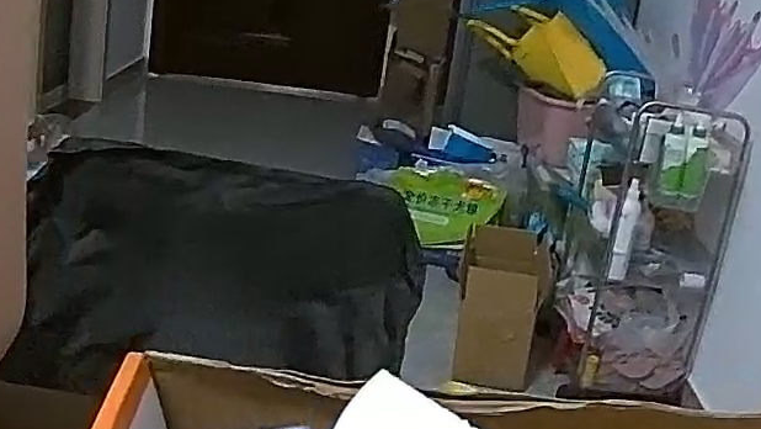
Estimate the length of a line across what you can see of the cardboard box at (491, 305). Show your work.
Physical size: about 17.2 cm
Edges: (460, 300), (538, 313)
Size in the image = sqrt((538 - 460)^2 + (313 - 300)^2) = 79 px
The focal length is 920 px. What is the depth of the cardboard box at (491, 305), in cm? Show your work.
Depth = focal length * physical size / size in the image = 920 * 17.2 / 79 = 200.3 cm
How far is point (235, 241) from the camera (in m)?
1.046
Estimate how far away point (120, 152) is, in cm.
109.7
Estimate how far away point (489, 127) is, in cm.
284.2
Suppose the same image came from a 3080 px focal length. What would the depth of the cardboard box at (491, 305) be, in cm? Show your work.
Depth = focal length * physical size / size in the image = 3080 * 17.2 / 79 = 670.6 cm
